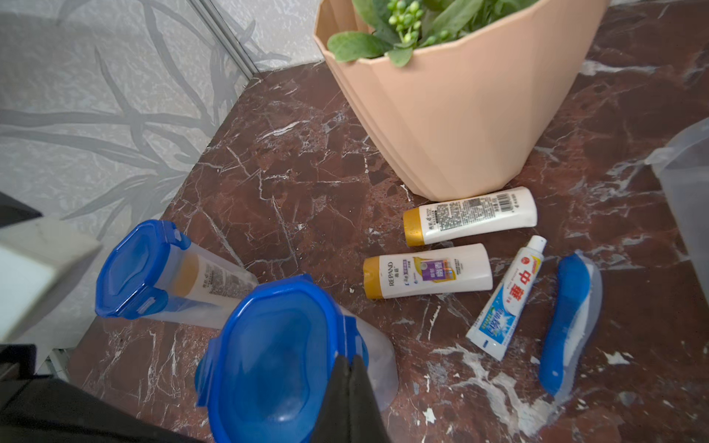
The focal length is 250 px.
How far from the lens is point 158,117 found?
0.56 metres

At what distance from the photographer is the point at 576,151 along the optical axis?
257mm

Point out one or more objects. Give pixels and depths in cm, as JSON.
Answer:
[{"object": "blue toothbrush", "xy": [564, 326], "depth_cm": 19.3}, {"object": "toothpaste tube", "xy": [506, 299], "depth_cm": 21.6}, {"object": "white bottle", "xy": [429, 270], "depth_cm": 24.0}]

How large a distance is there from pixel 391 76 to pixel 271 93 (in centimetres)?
51.8

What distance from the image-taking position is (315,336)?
0.13 meters

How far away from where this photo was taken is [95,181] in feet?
1.62

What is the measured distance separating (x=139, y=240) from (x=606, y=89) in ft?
1.67

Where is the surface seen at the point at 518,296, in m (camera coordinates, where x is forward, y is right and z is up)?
(0.213, 0.148, -0.059)

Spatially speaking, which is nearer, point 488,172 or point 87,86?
point 488,172

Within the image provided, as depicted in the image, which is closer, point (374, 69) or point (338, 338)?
point (338, 338)

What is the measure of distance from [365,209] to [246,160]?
0.30 metres

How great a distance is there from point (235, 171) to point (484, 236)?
1.475ft

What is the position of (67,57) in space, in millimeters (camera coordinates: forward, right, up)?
(435, -488, 270)

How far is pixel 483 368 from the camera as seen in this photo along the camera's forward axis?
212 mm

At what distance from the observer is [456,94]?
0.485 ft

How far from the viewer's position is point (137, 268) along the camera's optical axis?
0.22m

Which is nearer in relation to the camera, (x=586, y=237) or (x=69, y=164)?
(x=586, y=237)

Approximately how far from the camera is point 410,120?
0.17 meters
